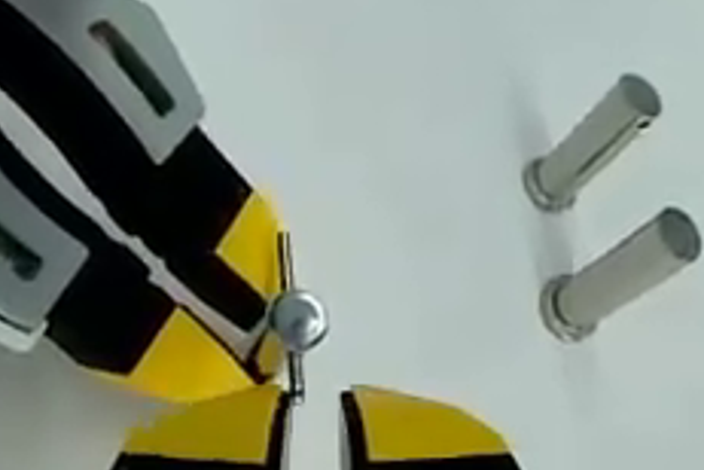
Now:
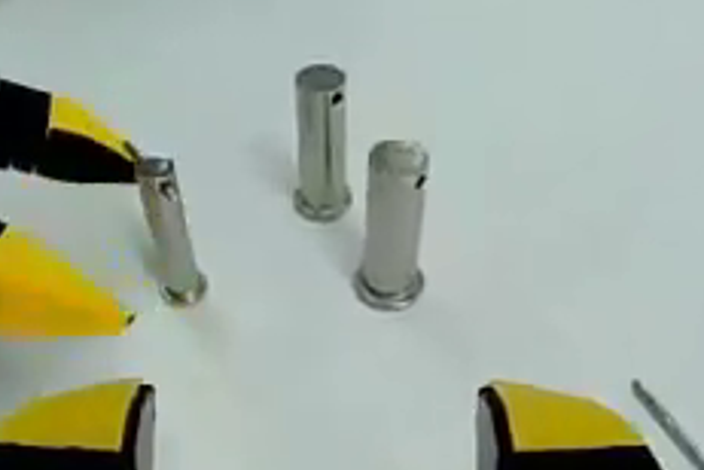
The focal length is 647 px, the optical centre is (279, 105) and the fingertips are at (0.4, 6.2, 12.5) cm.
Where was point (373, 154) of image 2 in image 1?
[662, 213]
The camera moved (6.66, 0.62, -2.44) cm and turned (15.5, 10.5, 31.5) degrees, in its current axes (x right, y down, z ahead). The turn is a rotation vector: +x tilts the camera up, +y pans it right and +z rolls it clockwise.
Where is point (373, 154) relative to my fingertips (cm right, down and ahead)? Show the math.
Match in image 1: (662, 213)
Lens distortion: too large to triangulate
Depth by eye ≈ 20.5 cm
Right of the camera = (x - centre x) * depth / focal length = (373 - 279) * 20.5 / 647 = 3.0 cm
Down from the camera = (y - centre y) * depth / focal length = (154 - 105) * 20.5 / 647 = 1.6 cm
Offset = (right, down, depth) - fingertips = (3.0, 1.6, 20.5) - (0.4, 6.2, 12.5) = (2.6, -4.6, 8.0) cm
Is that point where the fingertips would close? no
